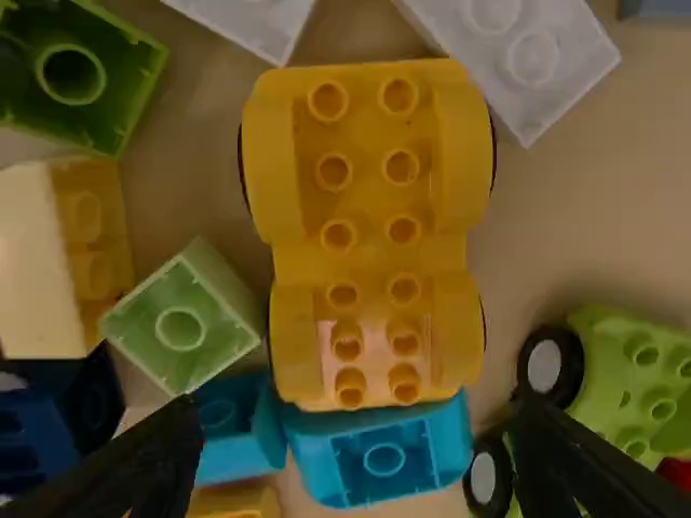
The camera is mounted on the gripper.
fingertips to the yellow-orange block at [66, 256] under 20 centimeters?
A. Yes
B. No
A
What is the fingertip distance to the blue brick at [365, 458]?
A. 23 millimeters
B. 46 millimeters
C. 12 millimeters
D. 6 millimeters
B
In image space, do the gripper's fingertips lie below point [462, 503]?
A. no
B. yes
A
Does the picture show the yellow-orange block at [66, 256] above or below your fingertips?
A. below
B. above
B
